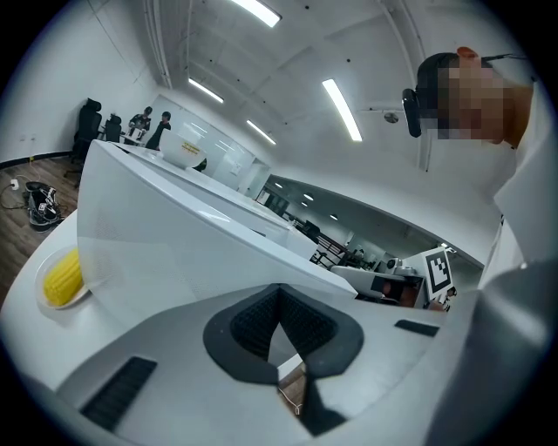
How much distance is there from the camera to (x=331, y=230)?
511.1 cm

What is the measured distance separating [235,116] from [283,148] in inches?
93.11

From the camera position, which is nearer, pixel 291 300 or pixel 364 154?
pixel 291 300

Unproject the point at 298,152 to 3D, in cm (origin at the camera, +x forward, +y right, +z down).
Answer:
(465.2, 77.1, -262.2)

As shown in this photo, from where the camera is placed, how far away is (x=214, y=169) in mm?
4523

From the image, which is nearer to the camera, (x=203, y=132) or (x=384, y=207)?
(x=384, y=207)

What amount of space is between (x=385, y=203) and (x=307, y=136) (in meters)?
3.345

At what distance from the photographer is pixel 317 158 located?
3.983 m

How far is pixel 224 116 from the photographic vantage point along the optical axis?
152.28 inches

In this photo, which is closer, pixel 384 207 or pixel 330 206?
pixel 384 207

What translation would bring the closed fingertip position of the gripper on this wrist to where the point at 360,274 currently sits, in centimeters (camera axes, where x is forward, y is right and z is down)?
(3.7, 9.8, 1.7)

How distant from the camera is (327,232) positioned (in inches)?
204.12

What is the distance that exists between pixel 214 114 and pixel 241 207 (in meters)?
5.583

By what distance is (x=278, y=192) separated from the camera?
17.758 ft

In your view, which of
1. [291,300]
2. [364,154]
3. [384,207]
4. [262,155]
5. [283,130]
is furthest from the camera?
[262,155]

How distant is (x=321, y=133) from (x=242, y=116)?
9.968 feet

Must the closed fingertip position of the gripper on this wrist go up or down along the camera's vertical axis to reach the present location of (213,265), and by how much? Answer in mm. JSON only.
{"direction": "up", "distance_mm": 19}

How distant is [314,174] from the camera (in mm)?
3975

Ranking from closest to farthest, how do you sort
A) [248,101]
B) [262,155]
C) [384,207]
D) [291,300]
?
[291,300] → [384,207] → [248,101] → [262,155]

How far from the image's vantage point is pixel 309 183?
4.059m

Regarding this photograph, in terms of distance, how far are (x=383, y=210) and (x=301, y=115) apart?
11.306 ft

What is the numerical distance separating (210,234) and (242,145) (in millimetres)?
5625

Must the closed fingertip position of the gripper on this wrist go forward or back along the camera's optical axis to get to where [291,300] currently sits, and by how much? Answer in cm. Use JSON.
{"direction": "back", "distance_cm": 2.1}

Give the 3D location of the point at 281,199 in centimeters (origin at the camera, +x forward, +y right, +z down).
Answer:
(538.7, 11.6, -85.8)

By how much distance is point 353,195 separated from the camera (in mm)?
3009

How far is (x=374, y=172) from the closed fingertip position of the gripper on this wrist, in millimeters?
3734

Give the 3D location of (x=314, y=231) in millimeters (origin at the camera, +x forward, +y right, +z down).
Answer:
(2044, 571, 171)
